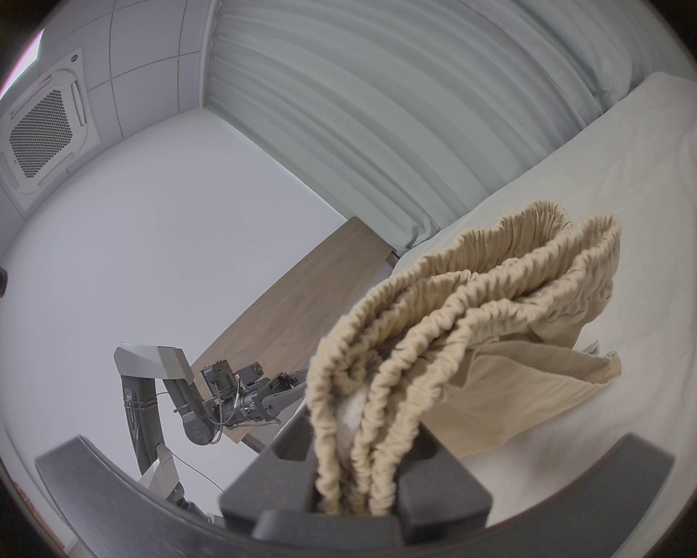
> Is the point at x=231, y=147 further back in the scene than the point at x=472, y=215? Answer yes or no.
Yes.
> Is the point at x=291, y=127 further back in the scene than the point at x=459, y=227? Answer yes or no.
Yes.
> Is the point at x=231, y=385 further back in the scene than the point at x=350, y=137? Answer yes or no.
No.
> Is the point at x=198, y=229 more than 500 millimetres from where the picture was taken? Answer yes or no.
Yes.
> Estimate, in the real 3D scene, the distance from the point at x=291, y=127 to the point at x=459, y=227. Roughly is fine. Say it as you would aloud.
One thousand two hundred eighty-seven millimetres.
